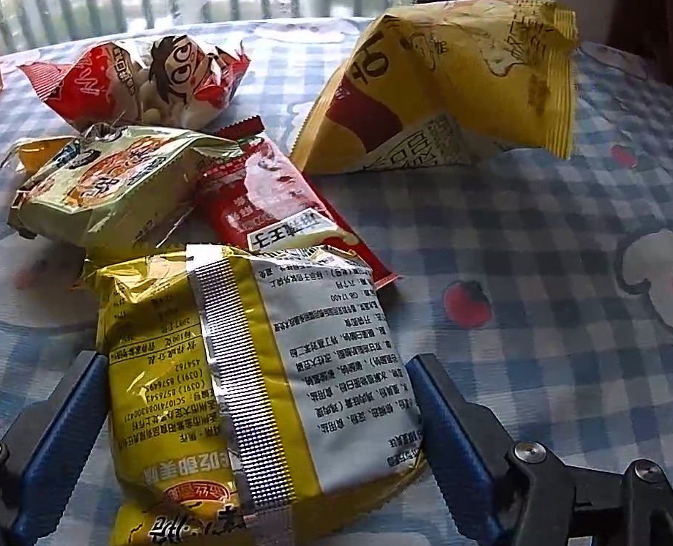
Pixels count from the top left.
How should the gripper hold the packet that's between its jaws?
Gently, without crushing the contents.

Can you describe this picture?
A gripper's blue-padded jaws are on either side of a yellow and silver snack packet, with several other colourful packets behind it on a blue and white checked tablecloth.

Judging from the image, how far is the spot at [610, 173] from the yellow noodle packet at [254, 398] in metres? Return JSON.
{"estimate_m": 0.275}

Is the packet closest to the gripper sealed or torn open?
It looks sealed.

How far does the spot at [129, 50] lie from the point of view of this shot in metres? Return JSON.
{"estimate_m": 0.239}

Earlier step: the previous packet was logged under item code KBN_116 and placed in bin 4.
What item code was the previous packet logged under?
The previous packet was logged under item code KBN_116.

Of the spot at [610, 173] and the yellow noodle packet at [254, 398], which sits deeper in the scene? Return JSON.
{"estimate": "spot at [610, 173]"}

